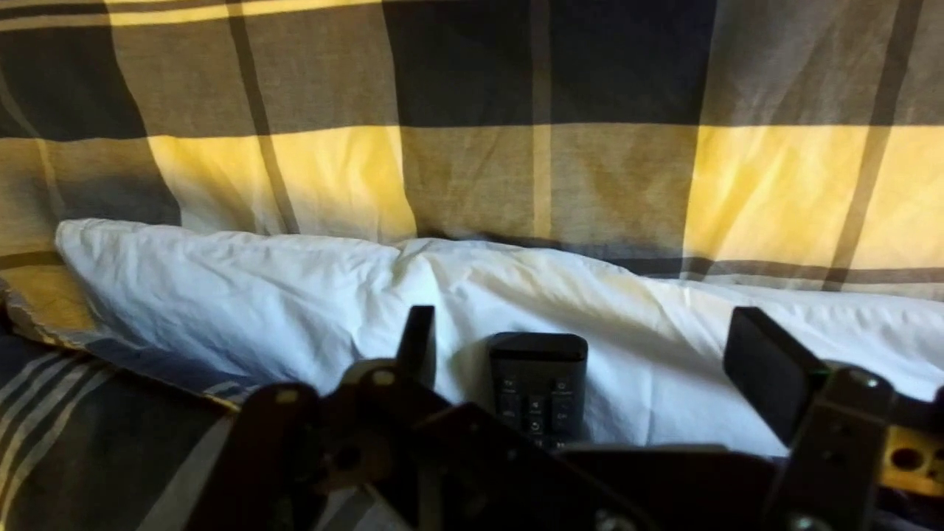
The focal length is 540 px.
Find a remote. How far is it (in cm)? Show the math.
Position in the image: (540, 380)
Opposite edges: (492, 388), (584, 392)
Size in the image = √((584 - 492)² + (392 - 388)²) = 92 px
Actual size ≈ 4.6 cm
Depth = focal length · actual size / size in the image = 540 · 4.6 / 92 = 27.0 cm
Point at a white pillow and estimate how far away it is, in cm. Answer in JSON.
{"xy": [243, 287], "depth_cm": 28.7}
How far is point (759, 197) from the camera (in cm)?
27.3
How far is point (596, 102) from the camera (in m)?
0.269
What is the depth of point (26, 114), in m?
0.322
